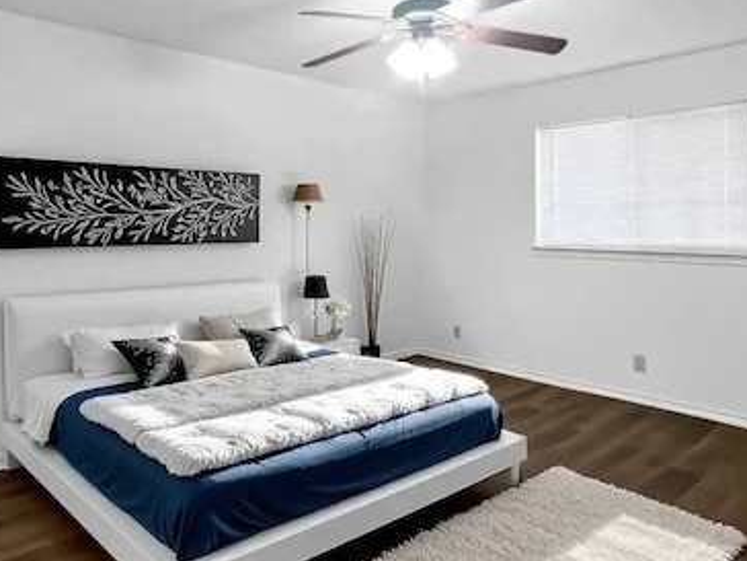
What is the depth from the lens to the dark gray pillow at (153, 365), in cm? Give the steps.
Edges: (112, 343), (176, 343)
True span across the line of sight ≈ 36.7 cm
Span in the image = 176 − 112 = 64 px
Focal length ≈ 640 px
Depth = focal length × true span ÷ span in the image = 640 × 36.7 ÷ 64 = 367.0 cm
